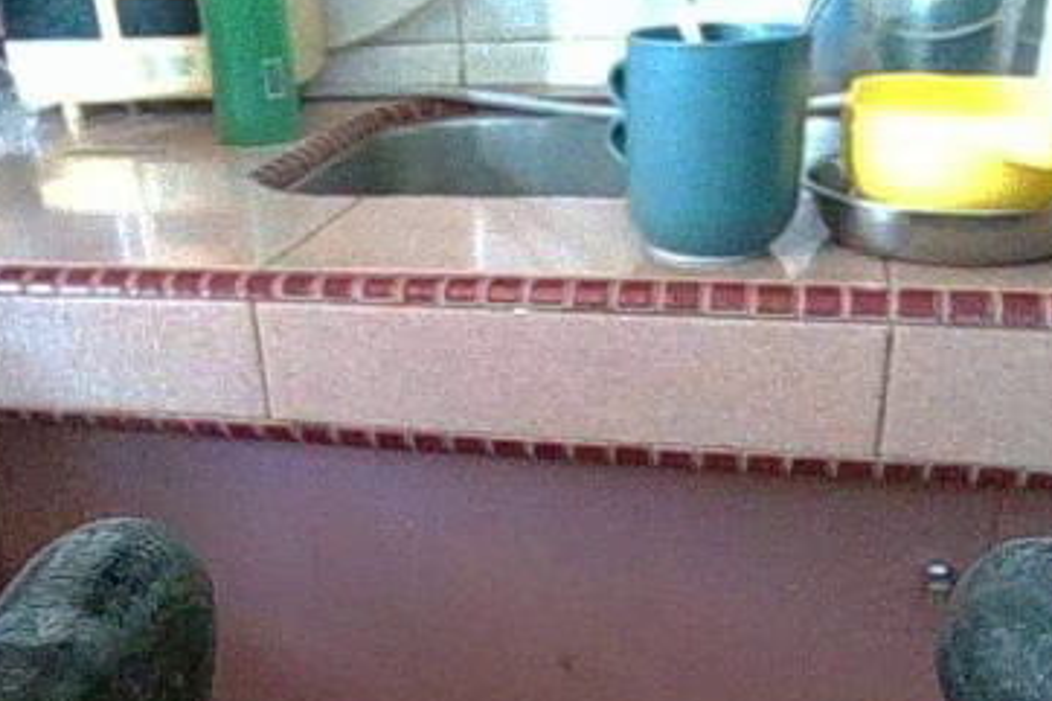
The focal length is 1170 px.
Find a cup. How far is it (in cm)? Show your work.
Location: (713, 138)
Endpoints: (620, 136), (803, 143)
Size in the image = sqrt((803 - 620)^2 + (143 - 136)^2) = 183 px
True size: about 7.8 cm
Distance from the camera = focal length * true size / size in the image = 1170 * 7.8 / 183 = 49.9 cm
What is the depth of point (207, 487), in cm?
65.6
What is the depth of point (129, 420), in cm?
58.0
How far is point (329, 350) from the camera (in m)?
0.533
